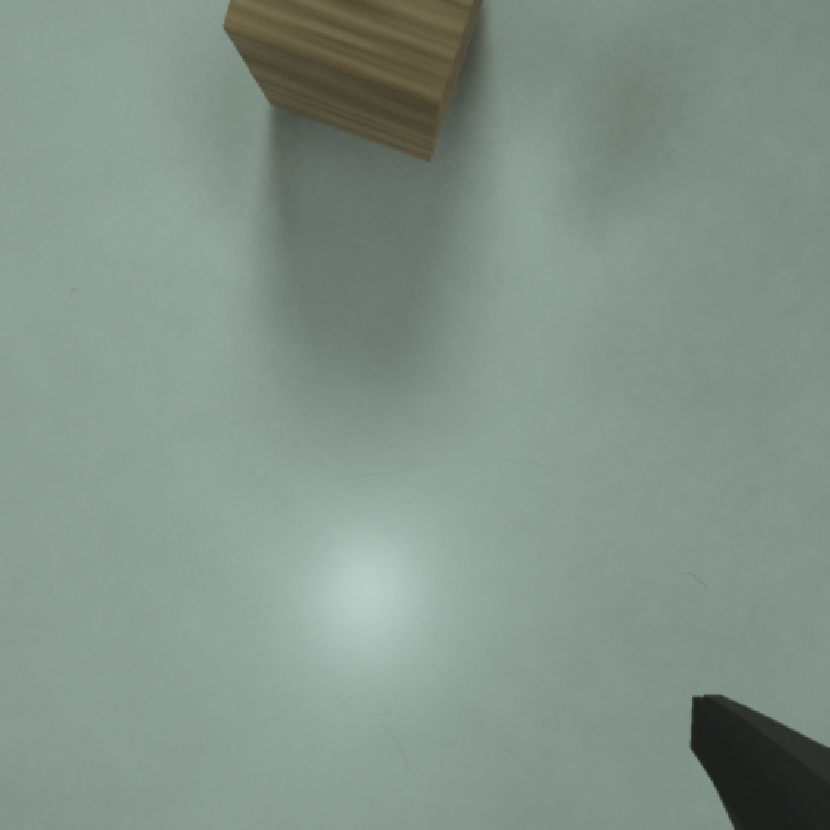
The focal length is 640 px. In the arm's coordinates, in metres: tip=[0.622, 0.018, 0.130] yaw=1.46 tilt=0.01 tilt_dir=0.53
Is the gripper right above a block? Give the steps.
Block: at (359, 62)
Spot straight below the gripper: (383, 465)
Gap right in the image ≈ -0.003 m
Gap up in the image ≈ 0.126 m
Image right, in the arm's axes = (cos(yaw), sin(yaw)) = (cos(1.46), sin(1.46)) = (0.111, 0.994)
Image up, in the arm's axes = (-sin(yaw), cos(yaw)) = (-0.994, 0.111)
Move = gap right * image right + gap up * image up = -0.003 * (0.111, 0.994) + 0.126 * (-0.994, 0.111) = (-0.126, 0.011) m
Goal = tip + move = (0.622, 0.018) + (-0.126, 0.011) = (0.496, 0.029) m
Length of the move = sqrt((-0.126)^2 + 0.011^2) = 0.126 m
Lined up (within 0.02 m)? 0.126 >= 0.02, so no
